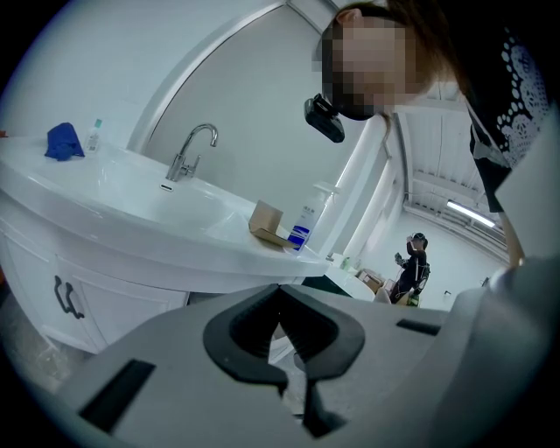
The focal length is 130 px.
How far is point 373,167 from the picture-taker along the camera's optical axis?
1723 mm

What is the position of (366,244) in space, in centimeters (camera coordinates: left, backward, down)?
(-199.3, -268.9, 49.8)

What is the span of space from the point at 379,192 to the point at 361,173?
3.614 ft

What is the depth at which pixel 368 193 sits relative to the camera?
1.919 m

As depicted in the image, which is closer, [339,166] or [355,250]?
[339,166]

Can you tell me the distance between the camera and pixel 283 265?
11.13 inches

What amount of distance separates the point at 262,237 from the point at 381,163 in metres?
2.548

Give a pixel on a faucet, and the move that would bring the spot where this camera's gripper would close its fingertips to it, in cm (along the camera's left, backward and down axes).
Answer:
(177, 166), offset (41.1, -31.8, -27.7)

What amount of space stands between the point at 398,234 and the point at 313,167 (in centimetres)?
372.2

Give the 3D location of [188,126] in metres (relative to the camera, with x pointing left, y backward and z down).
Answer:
(0.492, -0.544, -0.527)

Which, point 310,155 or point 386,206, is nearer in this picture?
point 310,155

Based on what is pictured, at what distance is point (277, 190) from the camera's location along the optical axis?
40.30 inches

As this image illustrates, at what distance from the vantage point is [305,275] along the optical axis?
13.90 inches

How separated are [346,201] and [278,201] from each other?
2.547ft

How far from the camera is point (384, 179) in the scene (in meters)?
1.955

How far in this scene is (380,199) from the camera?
1.965 metres

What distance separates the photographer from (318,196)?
1.318 ft

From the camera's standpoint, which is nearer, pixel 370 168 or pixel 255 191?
pixel 255 191

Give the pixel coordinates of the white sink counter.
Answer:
(132, 211)

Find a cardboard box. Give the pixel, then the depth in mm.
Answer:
(267, 223), 527 mm
